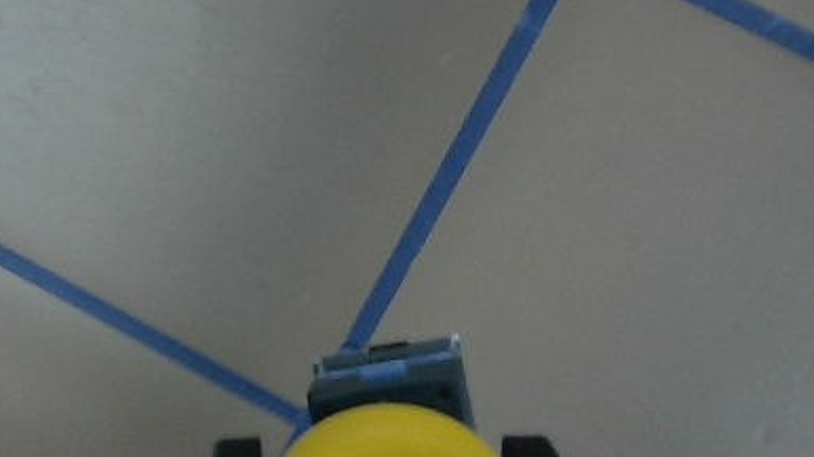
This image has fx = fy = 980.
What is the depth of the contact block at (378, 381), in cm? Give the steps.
Actual size: about 3.1 cm
Edges: (311, 381), (467, 381)
Size in the image = 467 - 311 = 156 px
Depth = focal length * actual size / size in the image = 980 * 3.1 / 156 = 19.5 cm
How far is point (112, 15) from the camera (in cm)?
42.4
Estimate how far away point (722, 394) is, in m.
0.404
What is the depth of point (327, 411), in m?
0.186
